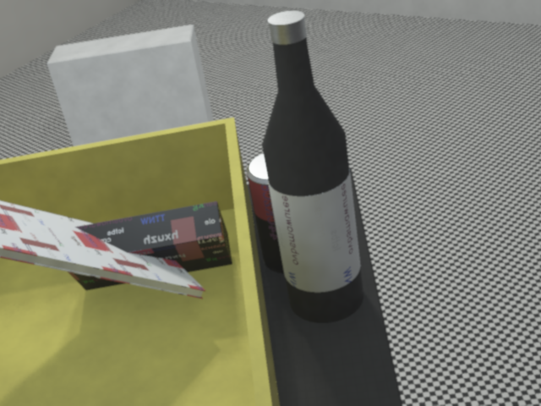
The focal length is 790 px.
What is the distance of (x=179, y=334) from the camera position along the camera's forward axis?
0.793 meters

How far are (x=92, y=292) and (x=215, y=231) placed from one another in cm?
17.6

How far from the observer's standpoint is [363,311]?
786mm

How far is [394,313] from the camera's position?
1846mm

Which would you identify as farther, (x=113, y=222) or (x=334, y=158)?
(x=113, y=222)

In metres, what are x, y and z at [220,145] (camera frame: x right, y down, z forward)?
(-0.059, -0.068, 0.924)

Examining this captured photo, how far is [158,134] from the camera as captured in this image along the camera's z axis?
0.911m

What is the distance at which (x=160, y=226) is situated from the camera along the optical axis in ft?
2.632

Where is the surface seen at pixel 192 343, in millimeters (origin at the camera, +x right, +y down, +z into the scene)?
(-77, 139, 779)

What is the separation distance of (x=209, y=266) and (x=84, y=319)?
14.5 centimetres

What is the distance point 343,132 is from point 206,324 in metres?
0.246

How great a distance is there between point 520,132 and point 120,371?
1.948 metres

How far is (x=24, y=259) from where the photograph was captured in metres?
0.673

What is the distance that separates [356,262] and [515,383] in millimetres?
998

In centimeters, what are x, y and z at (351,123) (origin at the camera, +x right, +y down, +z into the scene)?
(27.0, -26.4, 265.0)

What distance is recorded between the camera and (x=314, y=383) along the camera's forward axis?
716 mm

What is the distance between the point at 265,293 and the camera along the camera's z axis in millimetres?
832

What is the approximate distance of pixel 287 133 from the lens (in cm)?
67.9

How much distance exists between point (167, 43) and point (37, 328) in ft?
5.584
